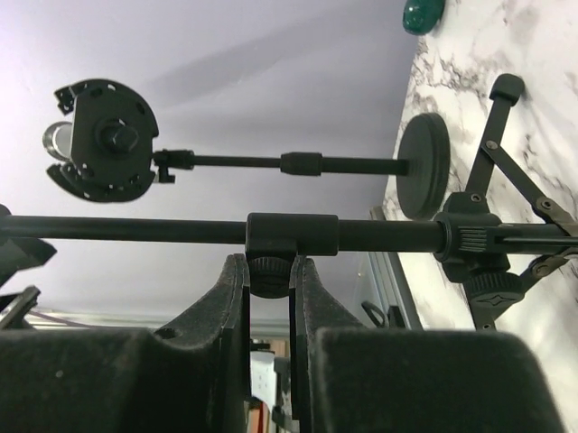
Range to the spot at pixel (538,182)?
19.8cm.
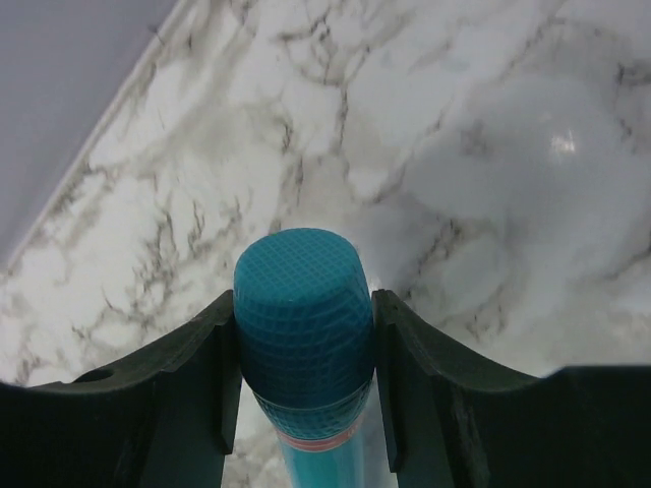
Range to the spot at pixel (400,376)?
9.0cm.
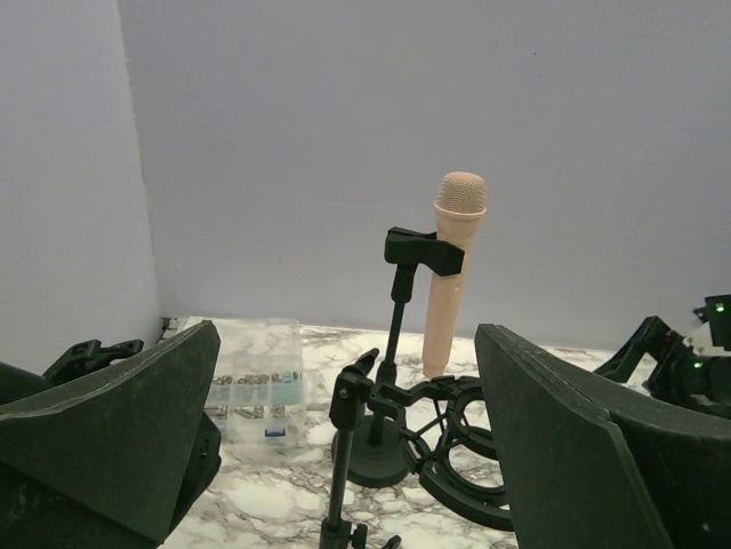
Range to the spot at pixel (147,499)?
10.3cm.
